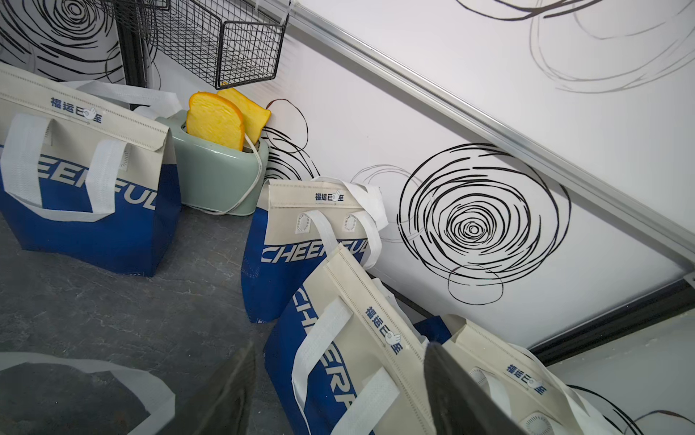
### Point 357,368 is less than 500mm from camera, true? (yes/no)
yes

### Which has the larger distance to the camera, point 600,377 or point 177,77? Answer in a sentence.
Of the two, point 600,377 and point 177,77, the farther is point 177,77.

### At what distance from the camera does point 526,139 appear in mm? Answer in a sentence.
Point 526,139 lies at roughly 383mm from the camera.

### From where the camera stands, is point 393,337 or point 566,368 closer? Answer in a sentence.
Of point 393,337 and point 566,368, nearest the camera position is point 393,337.

